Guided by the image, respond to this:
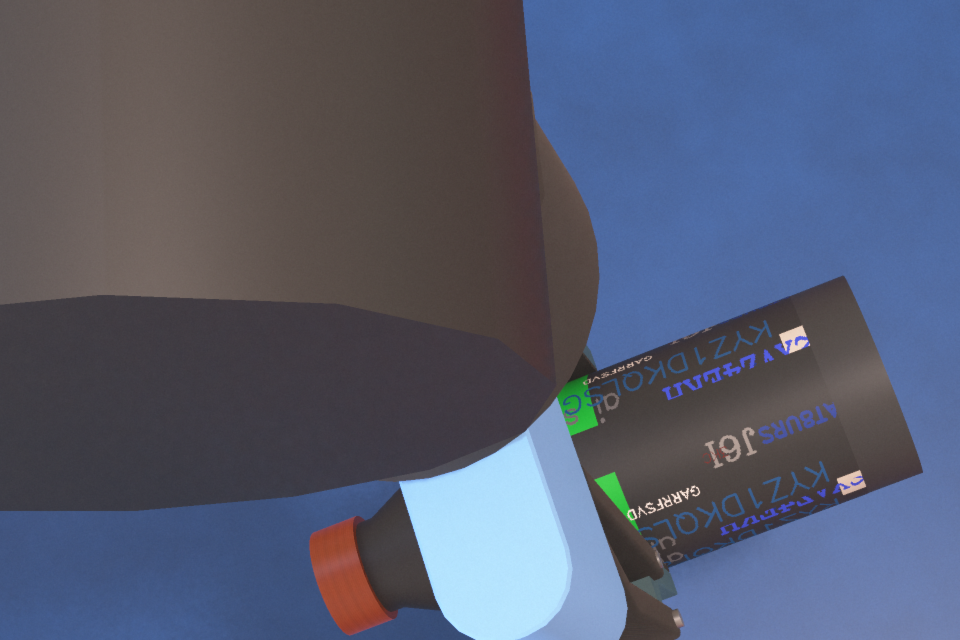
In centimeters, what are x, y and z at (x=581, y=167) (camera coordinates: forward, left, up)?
(75.2, -4.0, 5.9)

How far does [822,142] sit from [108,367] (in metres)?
0.58

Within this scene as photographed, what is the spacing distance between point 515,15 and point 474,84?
2.4cm

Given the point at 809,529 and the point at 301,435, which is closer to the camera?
the point at 301,435

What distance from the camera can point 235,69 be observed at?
18.4cm

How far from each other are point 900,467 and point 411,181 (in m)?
0.33

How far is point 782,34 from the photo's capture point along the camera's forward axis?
0.76 metres

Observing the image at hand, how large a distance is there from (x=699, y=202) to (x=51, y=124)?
0.58 m

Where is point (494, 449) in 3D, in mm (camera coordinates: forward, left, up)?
(334, -3, -22)

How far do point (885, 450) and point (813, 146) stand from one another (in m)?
0.28

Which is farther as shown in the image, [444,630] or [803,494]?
[444,630]

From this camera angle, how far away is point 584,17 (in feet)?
2.52

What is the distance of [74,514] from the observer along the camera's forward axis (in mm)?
729

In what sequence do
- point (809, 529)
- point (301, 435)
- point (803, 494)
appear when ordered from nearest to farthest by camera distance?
point (301, 435)
point (803, 494)
point (809, 529)

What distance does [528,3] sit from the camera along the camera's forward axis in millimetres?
773

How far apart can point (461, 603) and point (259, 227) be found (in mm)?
164

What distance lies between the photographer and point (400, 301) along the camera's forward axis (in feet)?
0.61

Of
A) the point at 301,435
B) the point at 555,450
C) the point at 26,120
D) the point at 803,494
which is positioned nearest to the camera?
the point at 26,120

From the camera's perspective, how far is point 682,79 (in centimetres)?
75.9

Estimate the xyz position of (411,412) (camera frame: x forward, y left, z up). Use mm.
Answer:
(224, 8, -11)

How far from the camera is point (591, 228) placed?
0.34 meters

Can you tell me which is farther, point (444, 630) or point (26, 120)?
point (444, 630)

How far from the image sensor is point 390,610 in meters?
0.52
